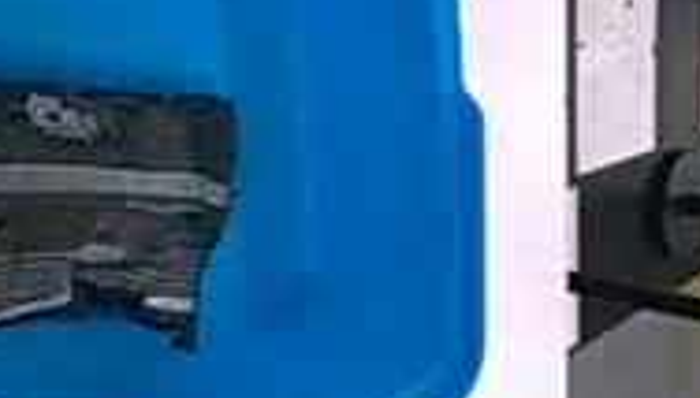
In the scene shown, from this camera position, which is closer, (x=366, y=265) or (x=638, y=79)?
(x=366, y=265)

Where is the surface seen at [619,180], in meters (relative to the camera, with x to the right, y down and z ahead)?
(0.712, -0.049, 2.069)

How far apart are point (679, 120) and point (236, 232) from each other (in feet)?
7.219

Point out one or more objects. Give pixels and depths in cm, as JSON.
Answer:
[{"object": "bin", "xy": [467, 239], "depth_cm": 31.1}, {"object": "black packet", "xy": [1, 225], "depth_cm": 22.3}]

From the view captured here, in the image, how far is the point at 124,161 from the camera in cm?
24.9

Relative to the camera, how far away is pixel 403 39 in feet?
0.991

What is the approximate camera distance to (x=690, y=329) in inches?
93.09

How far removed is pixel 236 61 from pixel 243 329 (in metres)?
0.109

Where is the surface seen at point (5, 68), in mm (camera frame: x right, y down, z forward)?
(-108, -41, 260)

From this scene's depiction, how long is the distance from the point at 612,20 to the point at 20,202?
192.4cm

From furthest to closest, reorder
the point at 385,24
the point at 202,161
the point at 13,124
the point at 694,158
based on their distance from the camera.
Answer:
the point at 694,158 → the point at 385,24 → the point at 202,161 → the point at 13,124

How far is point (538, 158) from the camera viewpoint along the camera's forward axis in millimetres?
468

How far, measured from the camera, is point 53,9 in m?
0.269

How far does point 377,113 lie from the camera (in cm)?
31.3

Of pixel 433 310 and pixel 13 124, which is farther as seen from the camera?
pixel 433 310

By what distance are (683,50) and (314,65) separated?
218.2 centimetres

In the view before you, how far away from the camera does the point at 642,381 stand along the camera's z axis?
2277mm

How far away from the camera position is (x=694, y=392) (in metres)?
2.390
